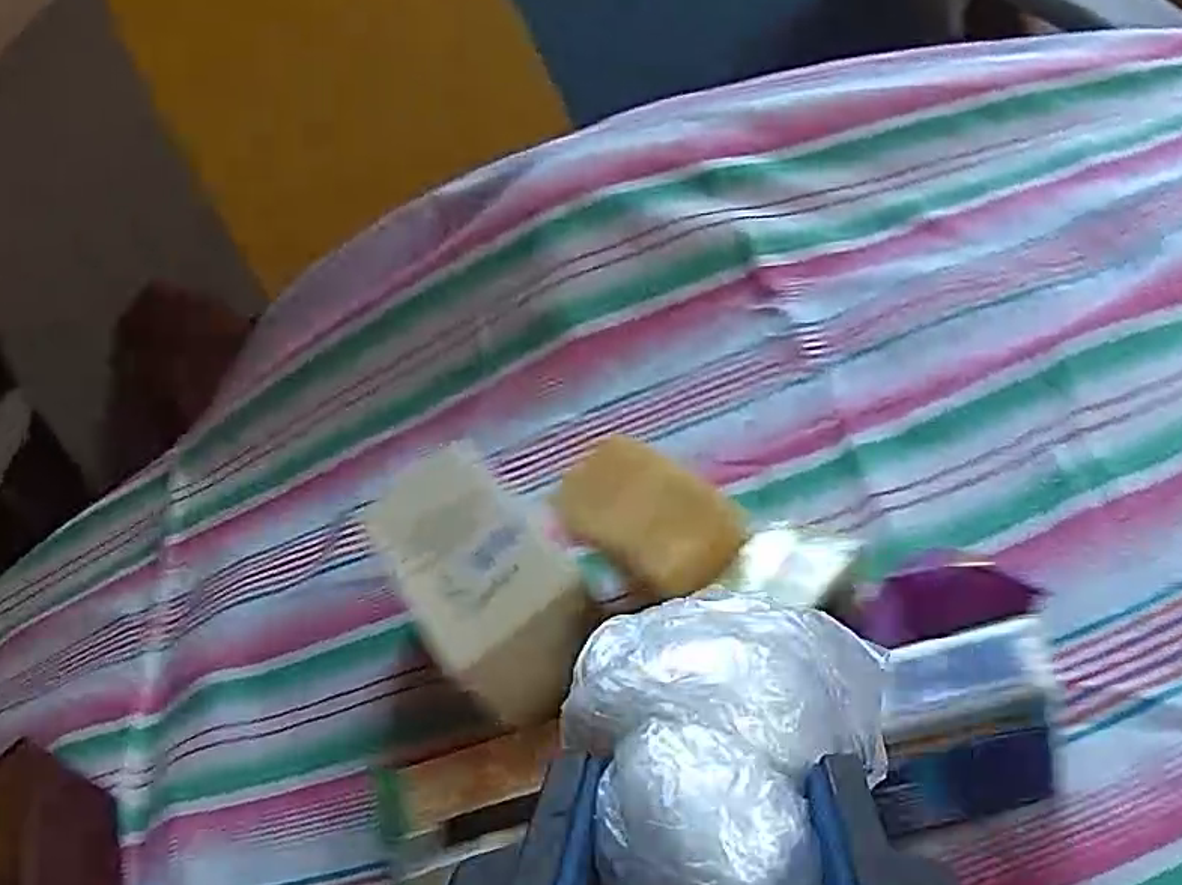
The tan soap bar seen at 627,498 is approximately 1.4 in in width.
